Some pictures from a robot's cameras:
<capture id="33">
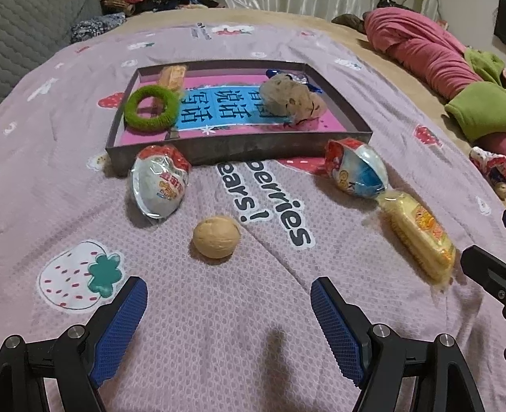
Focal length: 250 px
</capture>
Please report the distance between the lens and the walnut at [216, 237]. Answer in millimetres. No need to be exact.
approximately 168 mm
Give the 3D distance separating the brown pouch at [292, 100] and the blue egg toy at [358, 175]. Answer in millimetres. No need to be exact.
approximately 127 mm
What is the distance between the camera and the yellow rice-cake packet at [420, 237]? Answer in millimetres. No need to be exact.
approximately 173 mm
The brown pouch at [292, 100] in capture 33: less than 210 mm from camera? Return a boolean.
false
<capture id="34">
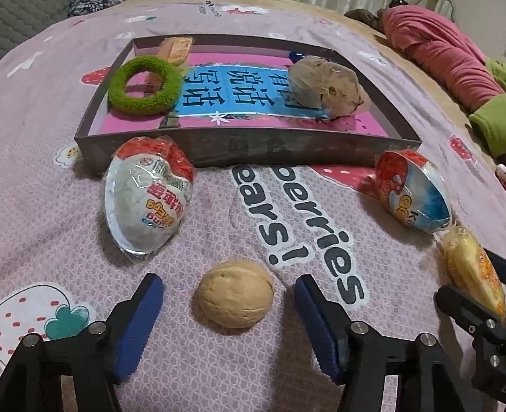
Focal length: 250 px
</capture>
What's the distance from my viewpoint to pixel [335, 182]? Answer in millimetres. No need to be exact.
approximately 187 mm
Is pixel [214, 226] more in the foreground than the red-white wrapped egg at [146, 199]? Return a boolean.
false
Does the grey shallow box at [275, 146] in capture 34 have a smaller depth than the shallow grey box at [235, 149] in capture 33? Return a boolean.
true
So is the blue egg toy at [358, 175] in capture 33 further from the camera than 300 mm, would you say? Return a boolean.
false
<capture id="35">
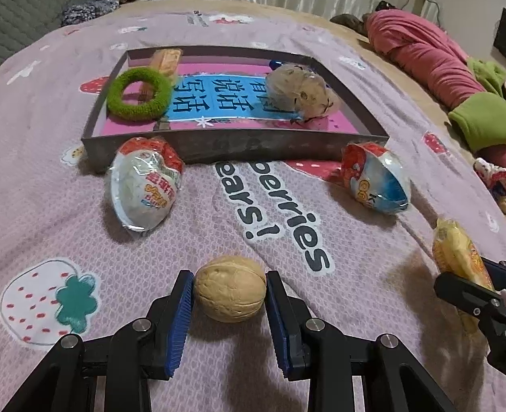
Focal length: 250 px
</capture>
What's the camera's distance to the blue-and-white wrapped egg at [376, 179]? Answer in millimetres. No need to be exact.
approximately 172 mm
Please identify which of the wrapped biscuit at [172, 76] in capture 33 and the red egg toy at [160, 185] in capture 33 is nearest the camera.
the red egg toy
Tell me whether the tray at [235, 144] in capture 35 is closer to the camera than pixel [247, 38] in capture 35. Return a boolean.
true
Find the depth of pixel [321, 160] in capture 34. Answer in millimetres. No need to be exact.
approximately 195 mm
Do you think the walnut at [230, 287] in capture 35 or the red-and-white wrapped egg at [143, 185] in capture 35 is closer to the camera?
the walnut
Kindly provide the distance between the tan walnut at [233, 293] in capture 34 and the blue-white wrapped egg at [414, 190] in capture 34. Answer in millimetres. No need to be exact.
approximately 130 mm
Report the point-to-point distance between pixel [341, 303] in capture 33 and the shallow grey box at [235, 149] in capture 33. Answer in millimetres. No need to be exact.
approximately 191 mm
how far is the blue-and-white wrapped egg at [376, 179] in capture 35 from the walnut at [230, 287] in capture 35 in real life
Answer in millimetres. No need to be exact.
approximately 137 mm
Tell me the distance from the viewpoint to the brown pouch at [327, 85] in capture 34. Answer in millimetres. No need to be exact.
approximately 202 mm
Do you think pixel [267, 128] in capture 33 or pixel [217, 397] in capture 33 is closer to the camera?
pixel [217, 397] in capture 33
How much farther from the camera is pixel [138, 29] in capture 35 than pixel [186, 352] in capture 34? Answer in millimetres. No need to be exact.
328 mm
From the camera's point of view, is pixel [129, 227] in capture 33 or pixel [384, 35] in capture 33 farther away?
pixel [384, 35] in capture 33
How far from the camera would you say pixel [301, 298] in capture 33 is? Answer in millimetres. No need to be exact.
approximately 159 mm
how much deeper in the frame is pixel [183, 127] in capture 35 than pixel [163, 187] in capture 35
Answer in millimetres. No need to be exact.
approximately 85 mm
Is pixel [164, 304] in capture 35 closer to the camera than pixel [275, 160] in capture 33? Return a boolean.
true
